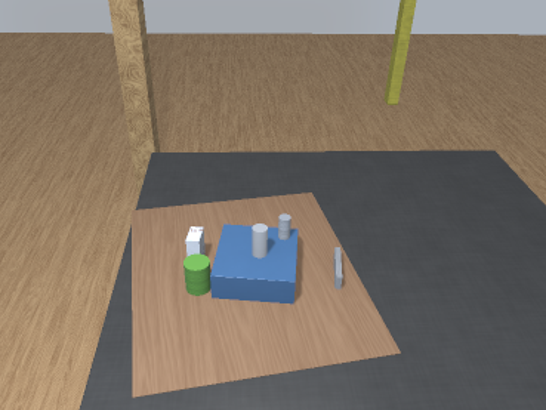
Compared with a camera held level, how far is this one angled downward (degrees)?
33
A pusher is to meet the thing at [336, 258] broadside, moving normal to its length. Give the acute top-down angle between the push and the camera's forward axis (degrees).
86
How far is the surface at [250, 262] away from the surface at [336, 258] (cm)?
14
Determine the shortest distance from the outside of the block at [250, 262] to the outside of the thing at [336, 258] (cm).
6
